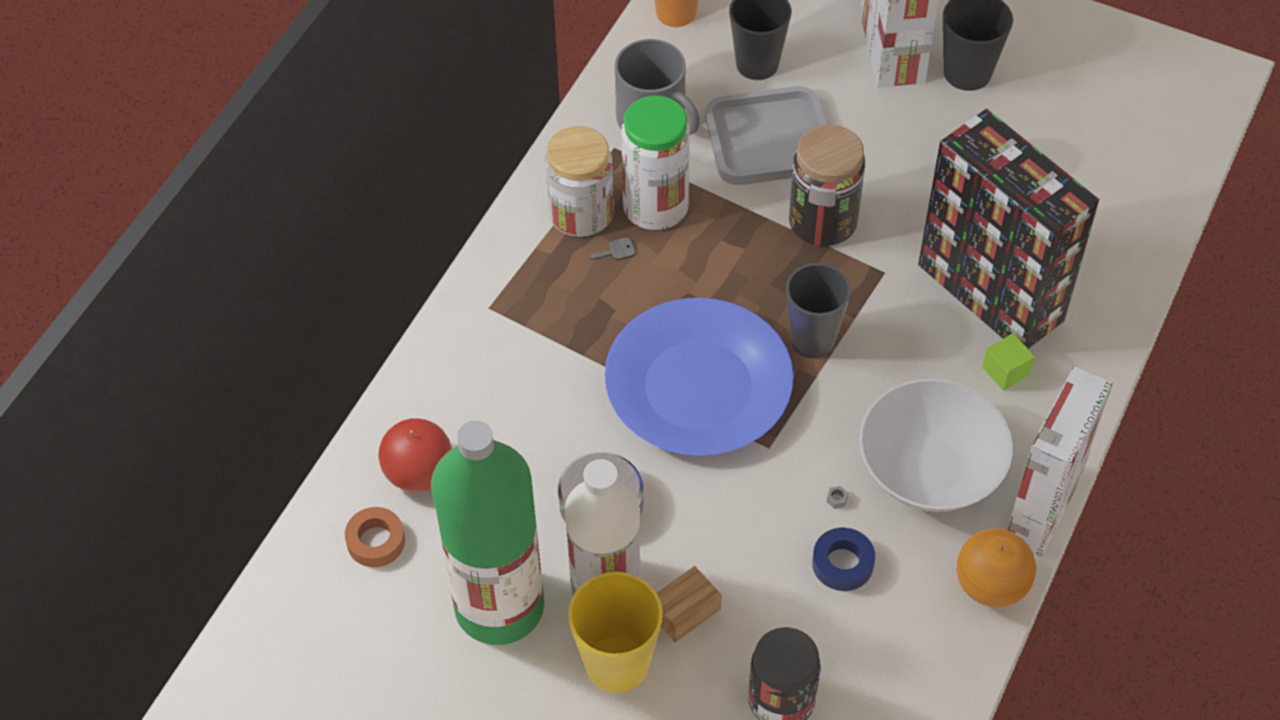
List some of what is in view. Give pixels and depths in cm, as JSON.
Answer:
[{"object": "cup", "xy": [973, 41], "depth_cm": 225.4}]

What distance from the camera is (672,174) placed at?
214.8cm

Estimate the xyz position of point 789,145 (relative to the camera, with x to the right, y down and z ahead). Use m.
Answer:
(0.168, -0.241, 2.289)

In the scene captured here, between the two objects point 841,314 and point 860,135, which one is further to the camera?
point 860,135

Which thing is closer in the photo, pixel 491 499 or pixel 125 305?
pixel 491 499

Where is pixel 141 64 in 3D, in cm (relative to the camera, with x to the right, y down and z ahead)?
(-88.1, -52.2, 360.2)

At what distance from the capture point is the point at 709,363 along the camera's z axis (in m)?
2.12

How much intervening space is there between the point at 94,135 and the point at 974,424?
6.515ft

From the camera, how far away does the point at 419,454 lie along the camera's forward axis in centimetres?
199.6

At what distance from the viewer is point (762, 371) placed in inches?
83.16

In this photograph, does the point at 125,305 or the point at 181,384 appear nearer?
the point at 125,305

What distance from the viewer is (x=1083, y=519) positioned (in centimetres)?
307.6

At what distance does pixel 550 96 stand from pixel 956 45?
906mm

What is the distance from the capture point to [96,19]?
3663mm

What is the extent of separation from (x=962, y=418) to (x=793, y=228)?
297 millimetres

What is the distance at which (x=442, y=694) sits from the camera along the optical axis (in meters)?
1.92

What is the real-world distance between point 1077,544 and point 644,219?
1.15 m

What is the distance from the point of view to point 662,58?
229.0cm
